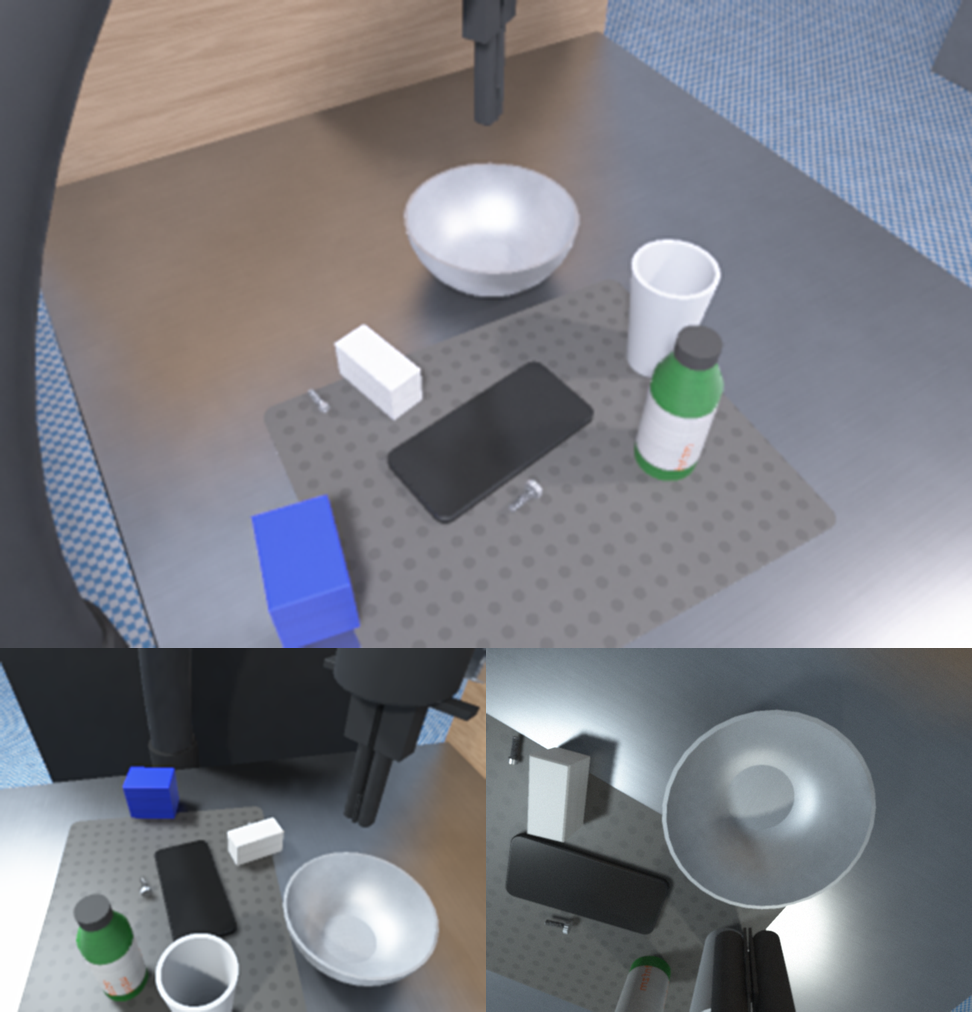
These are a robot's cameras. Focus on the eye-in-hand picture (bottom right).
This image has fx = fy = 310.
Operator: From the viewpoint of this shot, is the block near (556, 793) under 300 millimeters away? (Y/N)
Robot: Y.
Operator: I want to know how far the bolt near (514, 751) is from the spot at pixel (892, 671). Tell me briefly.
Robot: Around 321 millimeters.
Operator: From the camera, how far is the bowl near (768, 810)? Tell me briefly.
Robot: Estimated at 287 millimeters.
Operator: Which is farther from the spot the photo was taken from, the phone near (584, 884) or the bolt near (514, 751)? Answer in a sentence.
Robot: The phone lies farther out.
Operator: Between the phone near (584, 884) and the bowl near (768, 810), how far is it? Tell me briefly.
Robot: Around 202 millimeters, point to point.
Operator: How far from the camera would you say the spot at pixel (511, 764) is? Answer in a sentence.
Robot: The camera is 273 millimeters from the spot at pixel (511, 764).
